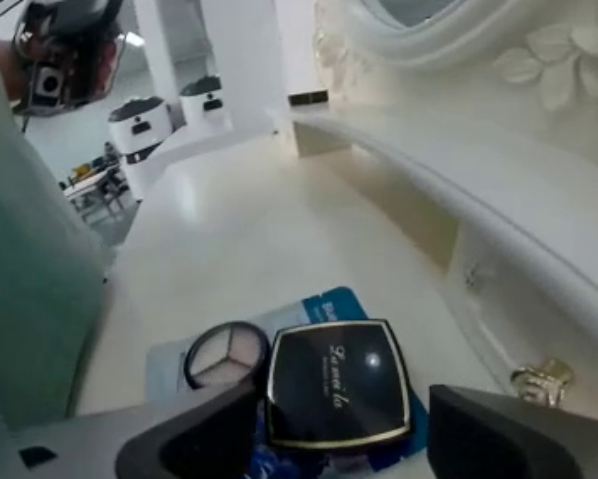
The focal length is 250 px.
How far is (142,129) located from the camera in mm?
2003

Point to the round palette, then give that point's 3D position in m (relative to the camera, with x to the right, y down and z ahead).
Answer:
(226, 356), at (-0.043, 0.066, 0.135)

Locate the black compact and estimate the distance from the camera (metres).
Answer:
(337, 385), 0.106 metres

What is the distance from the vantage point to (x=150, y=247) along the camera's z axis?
0.307 metres

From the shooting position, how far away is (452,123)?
20.4cm

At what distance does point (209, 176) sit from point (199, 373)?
43.9 centimetres

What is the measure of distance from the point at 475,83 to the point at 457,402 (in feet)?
0.841

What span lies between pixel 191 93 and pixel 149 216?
83.98 inches

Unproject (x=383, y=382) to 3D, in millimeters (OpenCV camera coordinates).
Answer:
(38, 67, 103)

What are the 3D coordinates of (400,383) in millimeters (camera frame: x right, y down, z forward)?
(46, 67, 101)

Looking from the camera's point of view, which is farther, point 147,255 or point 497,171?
point 147,255

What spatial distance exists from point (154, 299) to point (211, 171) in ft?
1.216

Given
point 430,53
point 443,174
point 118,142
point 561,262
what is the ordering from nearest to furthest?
point 561,262, point 443,174, point 430,53, point 118,142

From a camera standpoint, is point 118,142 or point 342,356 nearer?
point 342,356

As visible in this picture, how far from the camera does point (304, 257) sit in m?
0.231

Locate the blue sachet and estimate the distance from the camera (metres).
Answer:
(285,478), 0.090 metres

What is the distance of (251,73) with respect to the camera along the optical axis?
91.9 cm

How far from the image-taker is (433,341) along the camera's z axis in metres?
0.135

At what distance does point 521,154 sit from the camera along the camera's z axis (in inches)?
4.99

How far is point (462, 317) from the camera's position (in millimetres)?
131
